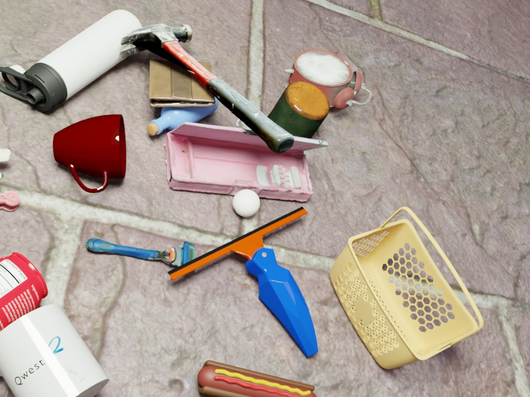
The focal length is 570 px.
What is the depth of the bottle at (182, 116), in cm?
88.3
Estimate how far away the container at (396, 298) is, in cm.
78.1
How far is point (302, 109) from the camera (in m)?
0.929
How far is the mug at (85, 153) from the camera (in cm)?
76.2
